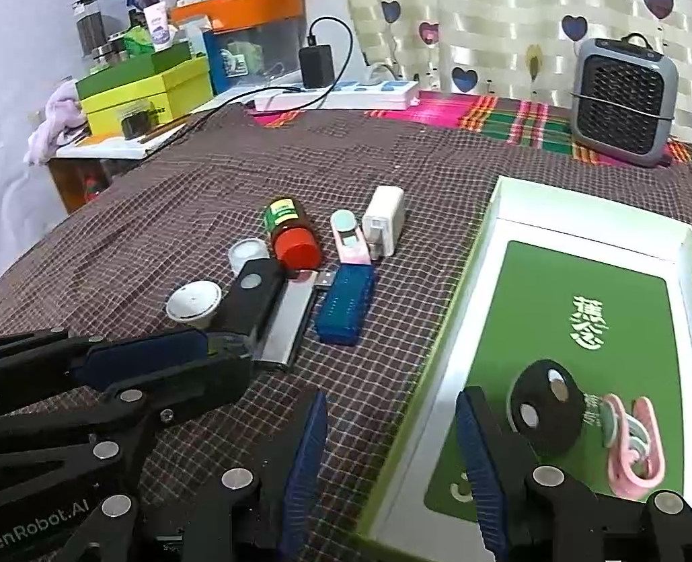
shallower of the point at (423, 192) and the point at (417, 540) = The point at (417, 540)
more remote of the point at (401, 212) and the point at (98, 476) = The point at (401, 212)
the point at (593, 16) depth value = 470 mm
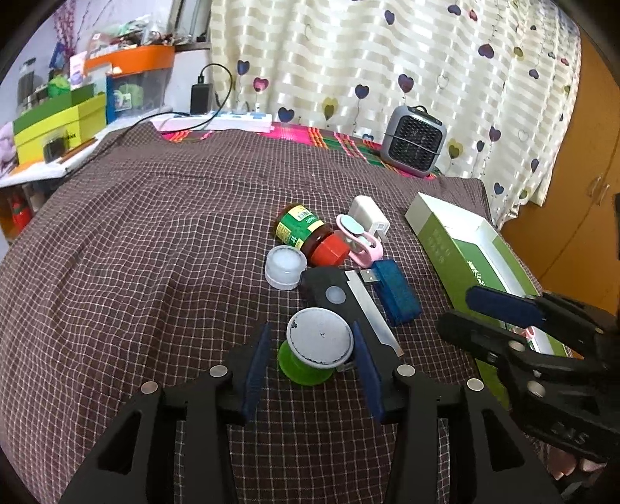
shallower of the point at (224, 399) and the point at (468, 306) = The point at (224, 399)
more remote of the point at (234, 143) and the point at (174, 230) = The point at (234, 143)
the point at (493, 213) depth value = 779 mm
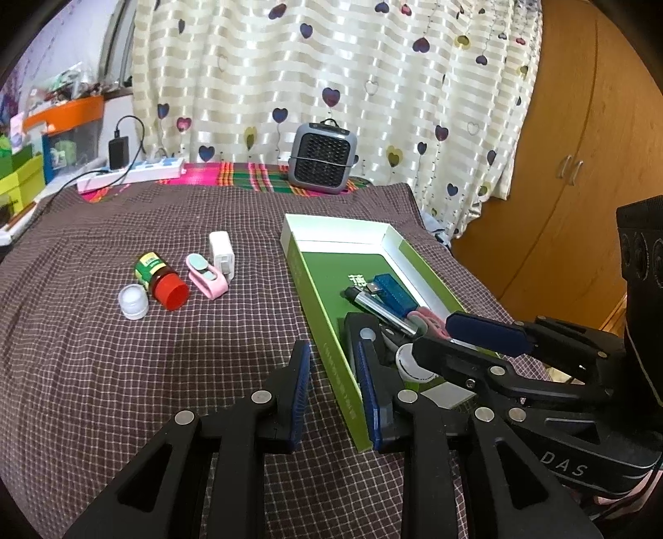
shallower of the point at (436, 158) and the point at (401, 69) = The point at (401, 69)
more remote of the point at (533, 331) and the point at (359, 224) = The point at (359, 224)
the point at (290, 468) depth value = 121 mm
